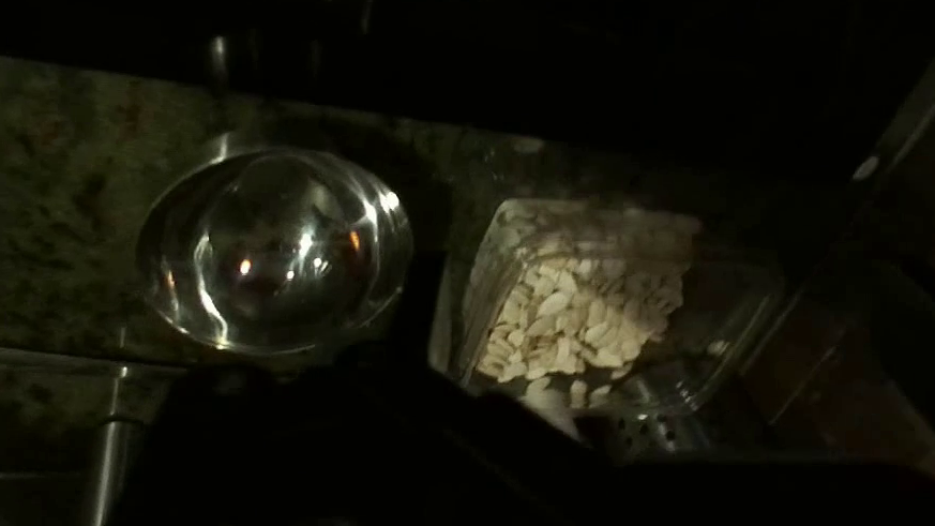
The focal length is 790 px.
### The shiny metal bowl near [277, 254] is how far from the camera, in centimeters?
40.4 centimeters.

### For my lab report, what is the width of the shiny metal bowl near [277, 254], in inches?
5.0 inches.

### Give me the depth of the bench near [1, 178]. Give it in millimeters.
350 millimeters.

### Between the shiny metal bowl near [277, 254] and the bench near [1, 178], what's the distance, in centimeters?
12.6 centimeters.

